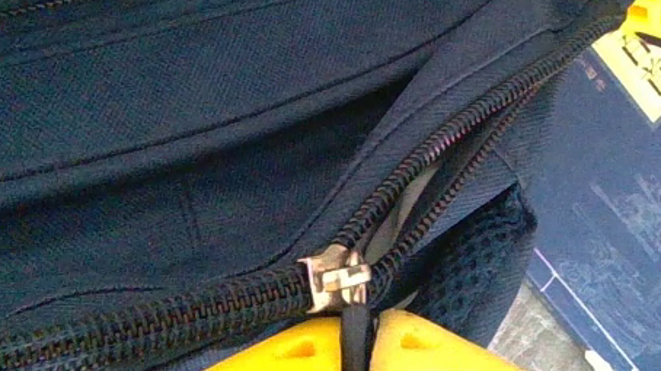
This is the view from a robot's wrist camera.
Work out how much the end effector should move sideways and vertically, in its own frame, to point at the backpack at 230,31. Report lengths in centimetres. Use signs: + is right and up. [-3.5, 3.1]
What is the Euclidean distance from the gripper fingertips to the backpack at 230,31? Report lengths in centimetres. 8.9
